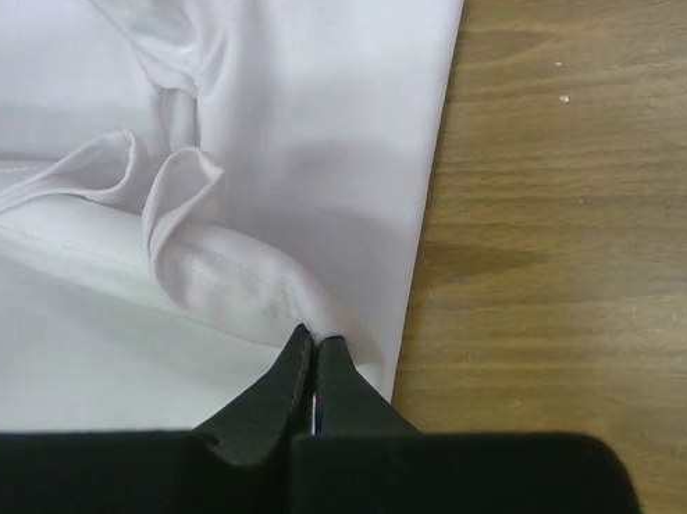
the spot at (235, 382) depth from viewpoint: 19.4 cm
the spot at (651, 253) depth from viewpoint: 18.1 cm
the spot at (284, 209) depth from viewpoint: 20.6 cm
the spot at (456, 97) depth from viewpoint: 18.7 cm
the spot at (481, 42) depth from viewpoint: 18.0 cm
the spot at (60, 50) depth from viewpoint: 22.6 cm
